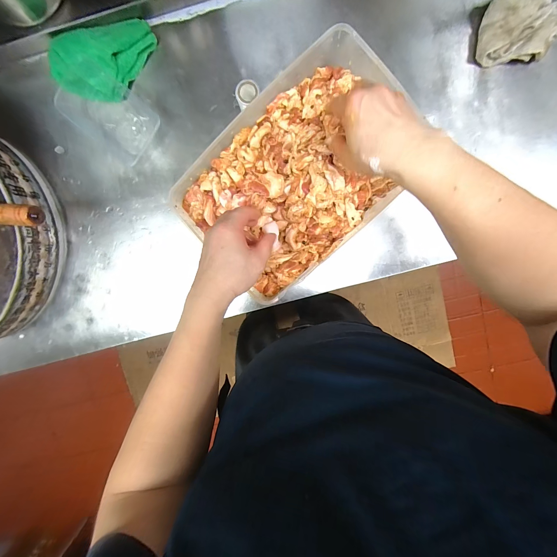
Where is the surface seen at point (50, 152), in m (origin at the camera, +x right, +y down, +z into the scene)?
(-0.432, -0.239, 0.489)

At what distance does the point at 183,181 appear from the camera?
0.394 metres

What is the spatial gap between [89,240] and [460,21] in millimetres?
785

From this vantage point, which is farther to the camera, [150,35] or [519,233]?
[150,35]

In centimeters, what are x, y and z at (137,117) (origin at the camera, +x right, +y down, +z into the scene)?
(-25.9, -29.7, 47.6)

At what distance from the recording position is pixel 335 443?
19.0 centimetres

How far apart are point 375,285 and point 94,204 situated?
1.156 meters

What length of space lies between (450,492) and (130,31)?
69.8cm

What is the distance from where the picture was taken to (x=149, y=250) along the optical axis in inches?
20.37

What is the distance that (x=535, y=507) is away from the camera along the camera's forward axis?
0.419 feet

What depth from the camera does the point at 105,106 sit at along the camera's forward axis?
47.0 centimetres

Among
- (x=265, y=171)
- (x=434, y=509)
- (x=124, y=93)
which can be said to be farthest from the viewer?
(x=124, y=93)

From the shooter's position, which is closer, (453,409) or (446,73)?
(453,409)

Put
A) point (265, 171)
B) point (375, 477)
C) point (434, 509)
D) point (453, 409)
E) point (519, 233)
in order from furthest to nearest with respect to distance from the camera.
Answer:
point (265, 171) → point (519, 233) → point (453, 409) → point (375, 477) → point (434, 509)

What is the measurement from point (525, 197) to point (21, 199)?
0.705 m

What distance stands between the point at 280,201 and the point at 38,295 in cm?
49.6

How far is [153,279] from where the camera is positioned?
0.530 metres

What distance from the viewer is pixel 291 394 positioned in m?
0.245

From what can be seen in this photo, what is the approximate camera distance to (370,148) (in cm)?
27.8

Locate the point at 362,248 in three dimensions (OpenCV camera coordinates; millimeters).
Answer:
(164, -59, 505)

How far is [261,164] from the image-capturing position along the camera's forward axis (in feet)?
1.357

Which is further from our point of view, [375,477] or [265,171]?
[265,171]

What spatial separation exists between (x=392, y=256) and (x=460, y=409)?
1.110ft
